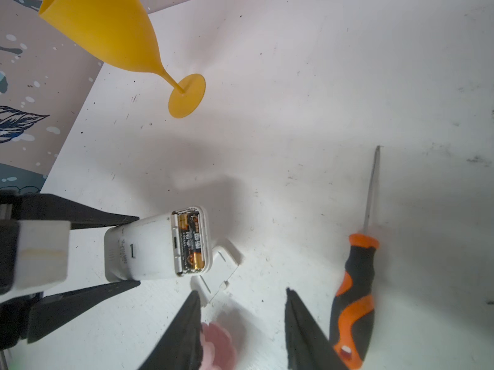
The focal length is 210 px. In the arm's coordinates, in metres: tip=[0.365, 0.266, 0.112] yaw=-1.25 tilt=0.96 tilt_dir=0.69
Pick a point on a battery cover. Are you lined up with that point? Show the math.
Battery cover: at (220, 269)
Where the gripper would land if it went straight down: (295, 288)
Gap right in the image ≈ -0.075 m
Gap up in the image ≈ 0.016 m
Image right, in the arm's axes = (cos(yaw), sin(yaw)) = (cos(-1.25), sin(-1.25)) = (0.315, -0.949)
Image up, in the arm's axes = (-sin(yaw), cos(yaw)) = (0.949, 0.315)
Move = gap right × image right + gap up × image up = -0.075 × (0.315, -0.949) + 0.016 × (0.949, 0.315) = (-0.008, 0.076) m
Target = tip + move = (0.365, 0.266) + (-0.008, 0.076) = (0.357, 0.342) m
Distance to move = √((-0.008)² + 0.076²) = 0.076 m
Lined up (within 0.02 m)? 0.076 ≥ 0.02, so no
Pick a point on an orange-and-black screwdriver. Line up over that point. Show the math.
Orange-and-black screwdriver: at (353, 301)
Where the gripper would land if it went straight down: (295, 288)
Gap right in the image ≈ 0.044 m
Gap up in the image ≈ -0.005 m
Image right, in the arm's axes = (cos(yaw), sin(yaw)) = (cos(-1.25), sin(-1.25)) = (0.315, -0.949)
Image up, in the arm's axes = (-sin(yaw), cos(yaw)) = (0.949, 0.315)
Move = gap right × image right + gap up × image up = 0.044 × (0.315, -0.949) + (-0.005) × (0.949, 0.315) = (0.009, -0.043) m
Target = tip + move = (0.365, 0.266) + (0.009, -0.043) = (0.374, 0.223) m
Distance to move = √(0.009² + (-0.043)²) = 0.044 m
Already lined up (within 0.02 m)? 0.044 ≥ 0.02, so no
